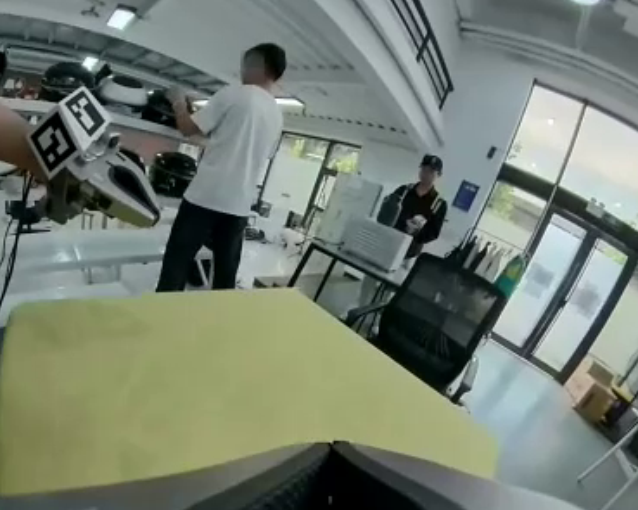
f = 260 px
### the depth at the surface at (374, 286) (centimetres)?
The range from the camera to the surface at (374, 286) is 242.7cm.

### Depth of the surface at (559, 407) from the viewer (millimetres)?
The camera sees the surface at (559, 407) at a depth of 2115mm.

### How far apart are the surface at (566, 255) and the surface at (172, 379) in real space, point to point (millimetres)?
Between the surface at (566, 255) and the surface at (172, 379), the distance is 4748mm.

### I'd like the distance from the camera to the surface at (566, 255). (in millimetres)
Relative to the camera, the surface at (566, 255) sits at a depth of 3045mm.

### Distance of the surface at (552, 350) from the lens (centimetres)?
The surface at (552, 350) lies at roughly 302.7cm from the camera.

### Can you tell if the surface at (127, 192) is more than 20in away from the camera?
No.

